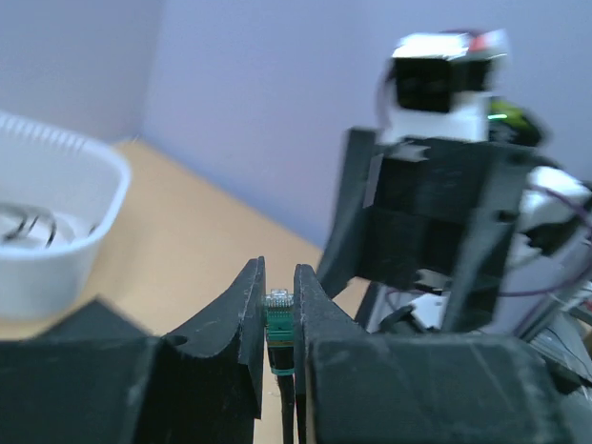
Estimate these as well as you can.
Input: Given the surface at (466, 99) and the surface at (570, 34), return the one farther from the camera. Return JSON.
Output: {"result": "surface at (570, 34)"}
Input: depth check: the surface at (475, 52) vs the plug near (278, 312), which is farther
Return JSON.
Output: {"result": "surface at (475, 52)"}
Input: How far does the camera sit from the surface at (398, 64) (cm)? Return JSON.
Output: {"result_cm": 22.9}
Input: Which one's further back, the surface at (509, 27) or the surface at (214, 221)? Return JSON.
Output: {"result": "surface at (214, 221)"}
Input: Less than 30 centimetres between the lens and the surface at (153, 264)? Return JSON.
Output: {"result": false}
